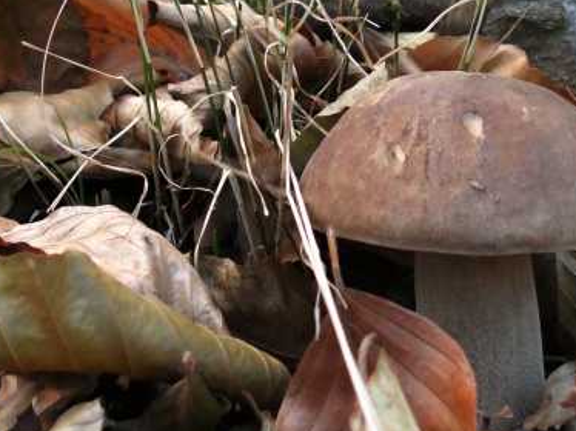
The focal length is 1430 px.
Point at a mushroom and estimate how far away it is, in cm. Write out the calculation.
Location: (475, 205)
Endpoints: (385, 85), (542, 380)
Apparent span = sqrt((542 - 385)**2 + (380 - 85)**2) = 334 px
Actual span ~ 8.1 cm
Distance from the camera = focal length * actual span / apparent span = 1430 * 8.1 / 334 = 34.7 cm
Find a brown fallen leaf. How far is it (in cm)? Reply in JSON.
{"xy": [93, 328], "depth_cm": 32.1}
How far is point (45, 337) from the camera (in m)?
0.322
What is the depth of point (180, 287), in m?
0.357
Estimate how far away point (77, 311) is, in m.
0.319
